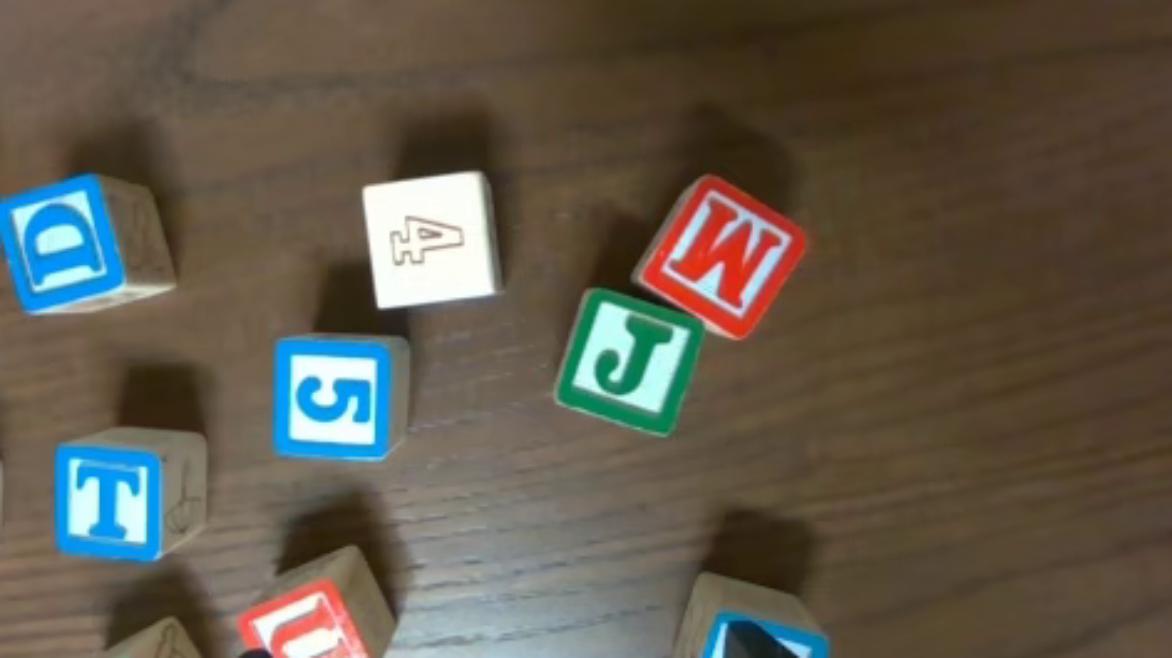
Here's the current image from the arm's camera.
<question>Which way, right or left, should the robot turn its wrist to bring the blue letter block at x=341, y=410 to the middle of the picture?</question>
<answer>left</answer>
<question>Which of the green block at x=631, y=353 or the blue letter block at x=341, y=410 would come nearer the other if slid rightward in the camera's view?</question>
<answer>the blue letter block</answer>
